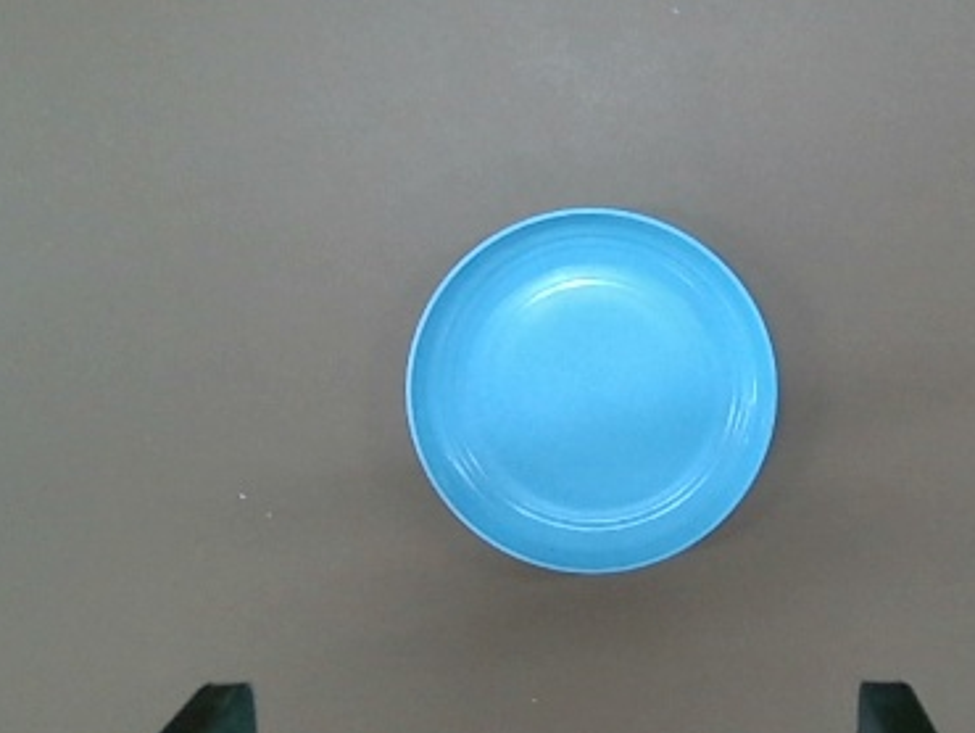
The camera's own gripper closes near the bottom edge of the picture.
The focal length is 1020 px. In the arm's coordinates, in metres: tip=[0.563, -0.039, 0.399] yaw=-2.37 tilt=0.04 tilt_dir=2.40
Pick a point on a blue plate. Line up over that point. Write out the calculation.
Blue plate: at (594, 386)
Spot straight below the gripper: (604, 340)
Error right in the image ~ -0.006 m
Error up in the image ~ -0.025 m
Image right, in the arm's axes = (cos(yaw), sin(yaw)) = (cos(-2.37), sin(-2.37)) = (-0.717, -0.697)
Image up, in the arm's axes = (-sin(yaw), cos(yaw)) = (0.697, -0.717)
Move = error right * image right + error up * image up = -0.006 * (-0.717, -0.697) + (-0.025) * (0.697, -0.717) = (-0.013, 0.022) m
New position = tip + move = (0.563, -0.039) + (-0.013, 0.022) = (0.550, -0.017) m
Length of the move = sqrt((-0.013)**2 + 0.022**2) = 0.026 m
Lined up to begin with (within 0.02 m)? 0.026 >= 0.02, so no
